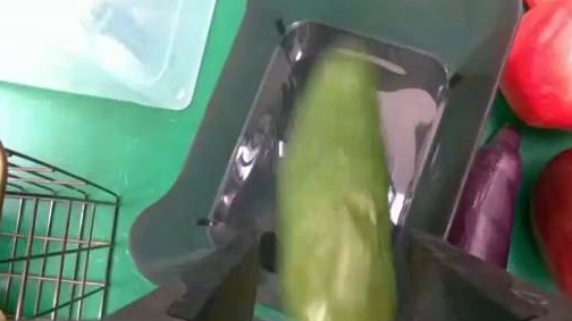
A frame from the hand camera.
**Question:** Compute the depth of point (381,9) in camera coordinates.
A) 2 inches B) 4 inches C) 9 inches D) 1 inch
**Answer:** C

**Question:** Compute the depth of the green cucumber at (337,234) in camera coordinates.
A) 4 inches B) 6 inches
**Answer:** B

**Question:** Compute the depth of the purple eggplant at (482,200) in camera coordinates.
A) 14 inches B) 8 inches
**Answer:** B

**Question:** Compute the depth of the dark glossy tray at (445,41) in camera coordinates.
A) 14 inches B) 9 inches
**Answer:** B

